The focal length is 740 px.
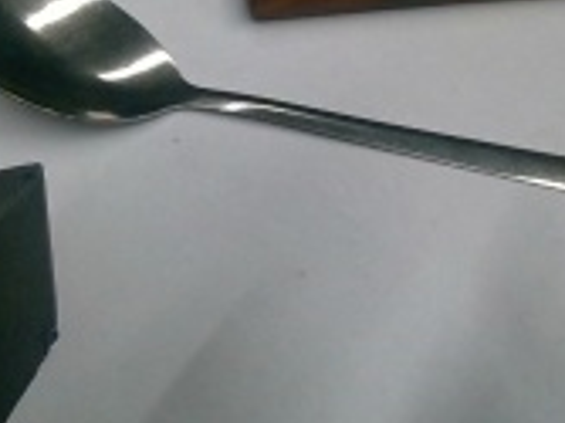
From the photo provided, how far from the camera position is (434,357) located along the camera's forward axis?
0.13 m

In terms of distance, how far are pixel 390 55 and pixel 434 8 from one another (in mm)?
21

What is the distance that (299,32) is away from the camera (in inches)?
6.81

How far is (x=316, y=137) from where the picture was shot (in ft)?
0.51

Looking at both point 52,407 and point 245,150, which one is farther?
point 245,150

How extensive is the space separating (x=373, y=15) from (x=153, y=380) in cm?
10.1

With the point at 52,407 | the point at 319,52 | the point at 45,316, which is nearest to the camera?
the point at 45,316

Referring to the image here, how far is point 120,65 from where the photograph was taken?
0.507 ft

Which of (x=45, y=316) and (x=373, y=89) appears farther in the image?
(x=373, y=89)

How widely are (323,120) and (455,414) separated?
0.07 m

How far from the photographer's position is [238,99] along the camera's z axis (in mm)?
160

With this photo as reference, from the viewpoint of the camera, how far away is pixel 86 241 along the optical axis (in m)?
0.14

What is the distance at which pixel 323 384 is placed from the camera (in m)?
0.13

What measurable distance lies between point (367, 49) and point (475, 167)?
4.0 cm

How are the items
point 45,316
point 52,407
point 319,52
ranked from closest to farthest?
point 45,316 < point 52,407 < point 319,52

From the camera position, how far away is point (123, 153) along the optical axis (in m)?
0.15

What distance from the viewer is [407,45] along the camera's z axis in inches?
6.77

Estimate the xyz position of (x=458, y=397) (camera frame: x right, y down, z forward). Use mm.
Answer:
(30, 32, 129)

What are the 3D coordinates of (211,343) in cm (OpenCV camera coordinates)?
(-1.3, 2.3, 13.2)

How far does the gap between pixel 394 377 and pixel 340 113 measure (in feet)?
0.19

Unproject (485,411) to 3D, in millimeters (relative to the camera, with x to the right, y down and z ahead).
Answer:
(35, 34, 128)

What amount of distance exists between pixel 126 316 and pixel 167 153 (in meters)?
0.04
